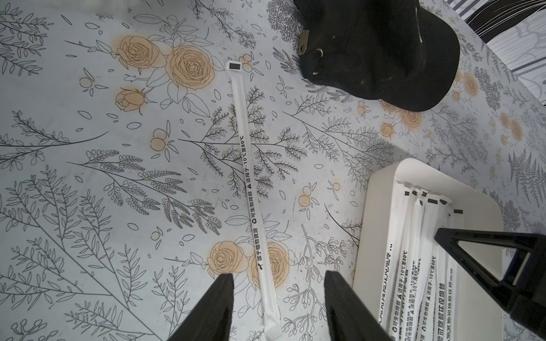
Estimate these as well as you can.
1. Determine how far the end effector tips are from the storage box at (478,318). In mm, please. A rough figure will do.
298
